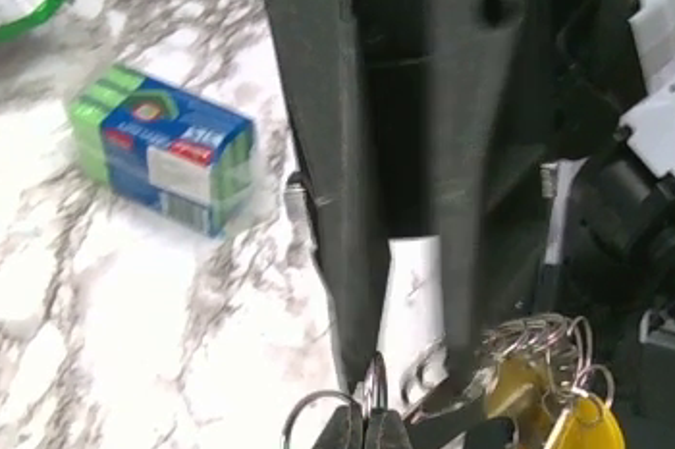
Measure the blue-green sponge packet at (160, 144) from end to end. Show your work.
Physical size ≈ 13.9 cm
Edge pixels: (71, 103), (249, 186)
Apparent size = √((249 - 71)² + (186 - 103)²) = 196 px
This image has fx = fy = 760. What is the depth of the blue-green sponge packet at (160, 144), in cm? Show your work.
Depth = focal length · physical size / apparent size = 760 · 13.9 / 196 = 53.9 cm
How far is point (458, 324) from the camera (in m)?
0.14
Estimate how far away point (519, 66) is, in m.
0.17
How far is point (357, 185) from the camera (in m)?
0.15
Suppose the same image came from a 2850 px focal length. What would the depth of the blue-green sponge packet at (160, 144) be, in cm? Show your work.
Depth = focal length · physical size / apparent size = 2850 · 13.9 / 196 = 202.1 cm
